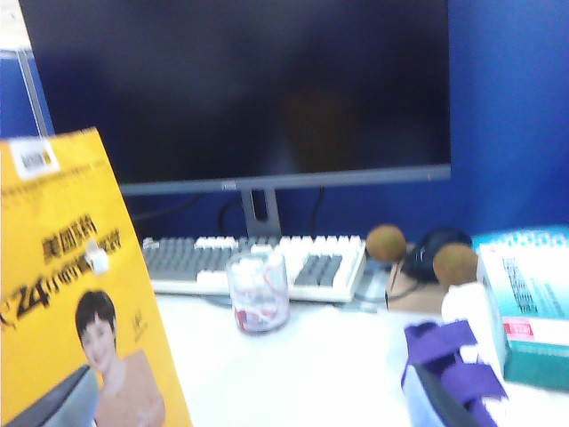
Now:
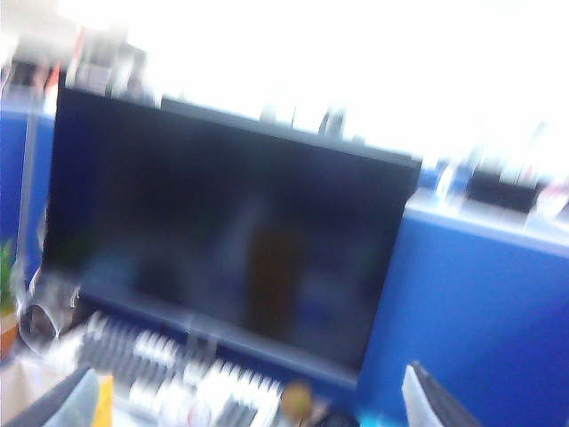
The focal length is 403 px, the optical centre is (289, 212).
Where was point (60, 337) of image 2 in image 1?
hidden
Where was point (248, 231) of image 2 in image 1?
[260, 37]
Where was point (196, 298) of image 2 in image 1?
[232, 150]
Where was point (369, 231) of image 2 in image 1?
out of view
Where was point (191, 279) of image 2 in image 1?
[220, 130]
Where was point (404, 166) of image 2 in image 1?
out of view
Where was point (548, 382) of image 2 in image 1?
out of view
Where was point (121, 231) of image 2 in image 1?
[131, 107]
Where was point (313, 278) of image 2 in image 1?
[355, 61]
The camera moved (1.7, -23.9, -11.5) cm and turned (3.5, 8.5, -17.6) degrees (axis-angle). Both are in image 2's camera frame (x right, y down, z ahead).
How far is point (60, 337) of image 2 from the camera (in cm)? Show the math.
Match in image 1: hidden, so can't triangulate
Estimated depth: about 80.9 cm
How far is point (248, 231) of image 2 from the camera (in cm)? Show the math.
Match in image 1: (260, 37)
Lens distortion: small
Corrected for the turn = (260, 37) rotated by (-3.5, -8.5, 17.6) degrees = (252, 54)
Parallax in y = 54 - 231 = -177 px
Pixels from centre = 54 - 212 = -158 px
Depth = (focal length * move down - pixels from centre * move ahead) / parallax = (403 * (-23.9) - (-158) * (-11.5)) / (-177) = (-9631.7 - 1817) / (-177) = -11448.7 / (-177) = 64.7 cm
